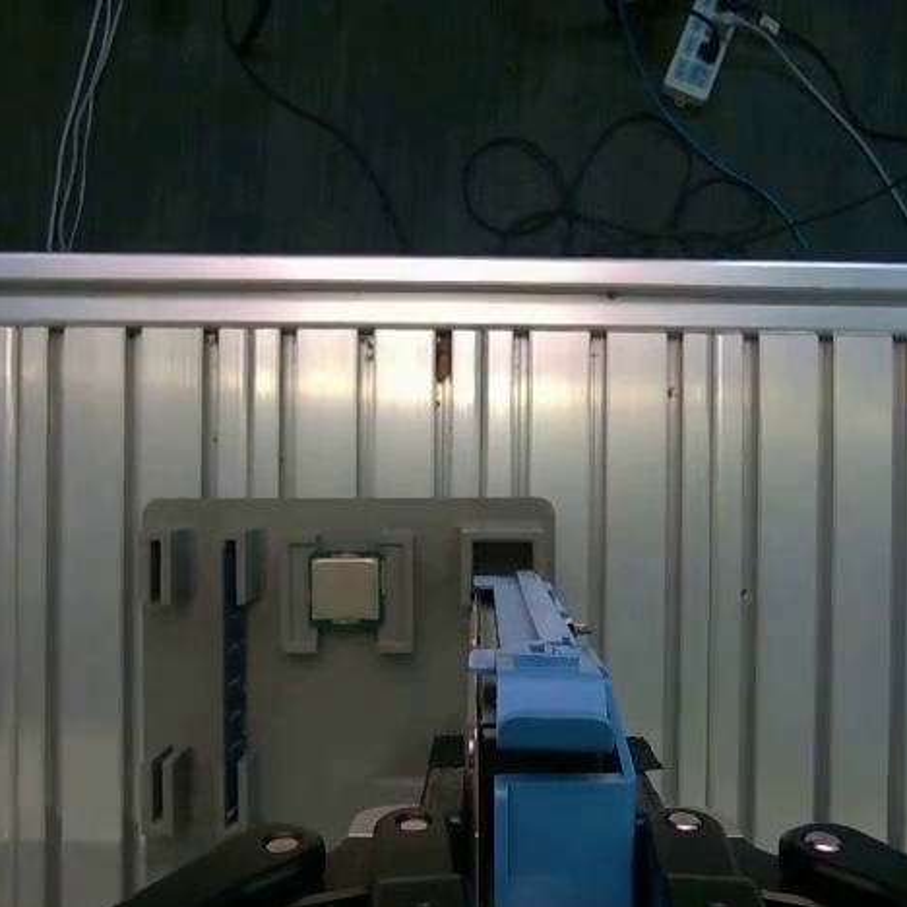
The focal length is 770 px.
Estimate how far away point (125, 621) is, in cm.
39.3
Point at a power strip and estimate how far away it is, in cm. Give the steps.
Location: (692, 72)
Edge pixels: (679, 44), (722, 61)
Span in the image = sqrt((722 - 679)^2 + (61 - 44)^2) = 46 px
Real span: about 7.5 cm
Distance from the camera = focal length * real span / span in the image = 770 * 7.5 / 46 = 125.5 cm
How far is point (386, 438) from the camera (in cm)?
39.6
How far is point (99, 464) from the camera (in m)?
0.39
